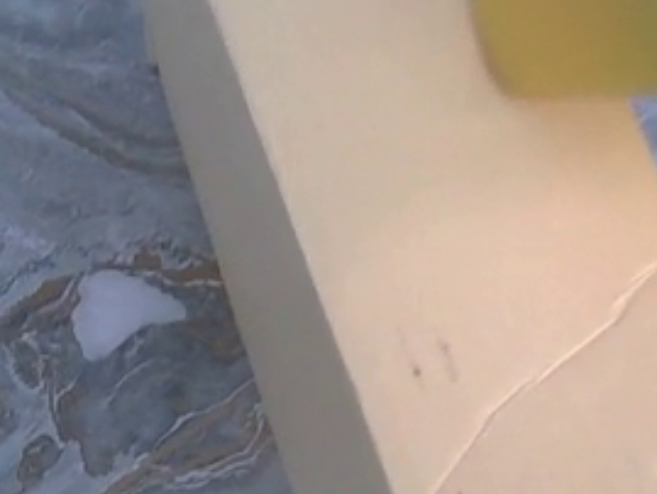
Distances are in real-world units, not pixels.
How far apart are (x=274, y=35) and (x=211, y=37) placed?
1.4 cm

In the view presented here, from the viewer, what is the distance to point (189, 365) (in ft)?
0.68

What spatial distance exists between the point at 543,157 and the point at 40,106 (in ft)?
0.50

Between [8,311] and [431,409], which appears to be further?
[8,311]

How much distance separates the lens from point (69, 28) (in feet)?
0.78

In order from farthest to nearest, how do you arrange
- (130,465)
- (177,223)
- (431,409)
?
(177,223), (130,465), (431,409)

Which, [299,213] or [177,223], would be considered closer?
[299,213]

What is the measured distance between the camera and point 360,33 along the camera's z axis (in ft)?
0.37

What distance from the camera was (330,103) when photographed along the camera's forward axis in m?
0.11

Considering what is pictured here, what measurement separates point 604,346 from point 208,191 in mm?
107

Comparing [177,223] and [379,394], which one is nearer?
[379,394]

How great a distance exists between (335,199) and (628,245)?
3.2cm

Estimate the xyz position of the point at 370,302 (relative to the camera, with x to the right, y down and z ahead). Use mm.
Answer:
(4, 6, 102)

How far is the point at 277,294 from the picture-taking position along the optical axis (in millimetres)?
134

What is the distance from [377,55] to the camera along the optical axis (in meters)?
0.11

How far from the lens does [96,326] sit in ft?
0.68

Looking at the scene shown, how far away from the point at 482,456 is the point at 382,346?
0.051 ft

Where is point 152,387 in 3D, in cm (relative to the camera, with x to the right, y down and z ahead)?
(-3.5, 2.9, 20.4)

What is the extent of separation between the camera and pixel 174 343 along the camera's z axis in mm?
208

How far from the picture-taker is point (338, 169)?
0.11 m

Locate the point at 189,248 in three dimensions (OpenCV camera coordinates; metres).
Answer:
(-0.029, 0.001, 0.217)

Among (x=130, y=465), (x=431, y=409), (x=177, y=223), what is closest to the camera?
(x=431, y=409)

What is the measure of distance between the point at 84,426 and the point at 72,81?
0.08 meters
